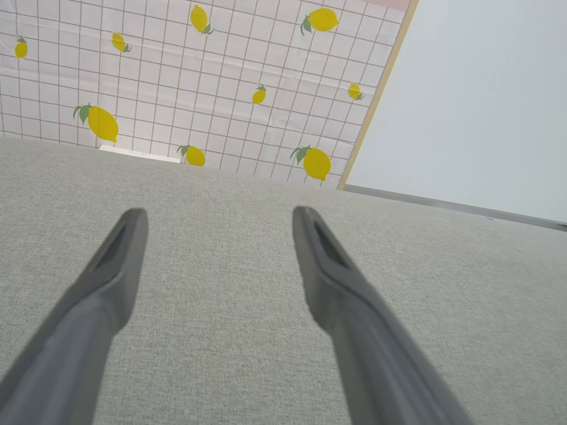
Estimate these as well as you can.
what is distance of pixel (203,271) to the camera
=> 299 mm
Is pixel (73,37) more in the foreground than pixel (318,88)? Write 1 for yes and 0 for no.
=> 1
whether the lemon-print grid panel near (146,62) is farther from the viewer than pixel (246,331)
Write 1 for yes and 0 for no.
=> 1
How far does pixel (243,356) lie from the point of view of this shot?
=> 247 mm
